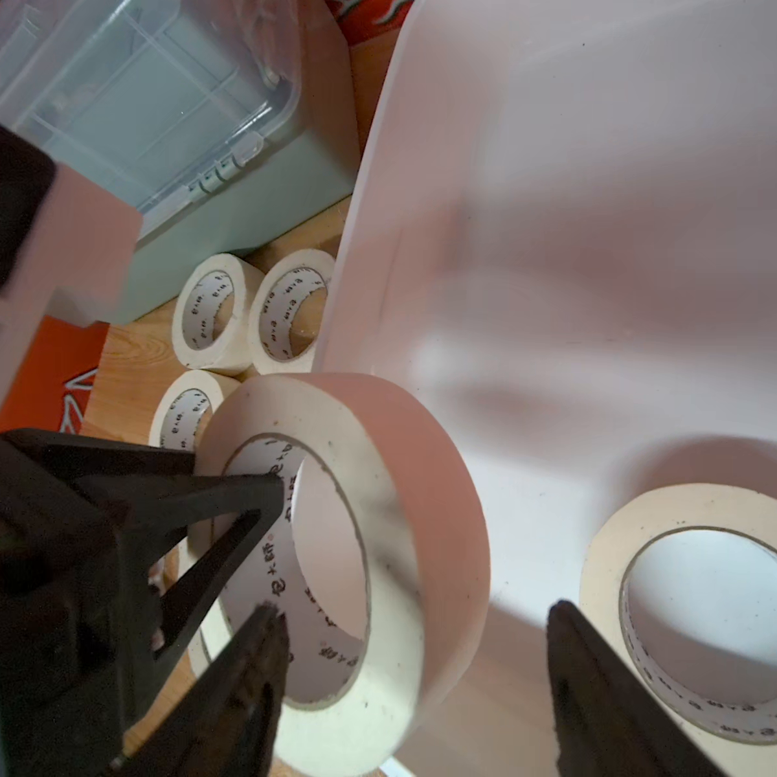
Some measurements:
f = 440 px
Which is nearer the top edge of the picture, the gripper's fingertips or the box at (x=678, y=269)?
the box at (x=678, y=269)
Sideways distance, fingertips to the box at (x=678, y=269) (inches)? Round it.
6 right
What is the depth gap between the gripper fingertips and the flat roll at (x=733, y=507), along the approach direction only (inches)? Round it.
4
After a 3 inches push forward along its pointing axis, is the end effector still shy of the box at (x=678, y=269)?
yep
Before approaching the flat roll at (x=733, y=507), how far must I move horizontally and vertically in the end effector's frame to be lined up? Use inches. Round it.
6 right / 2 down
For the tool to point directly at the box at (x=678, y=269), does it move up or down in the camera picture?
up
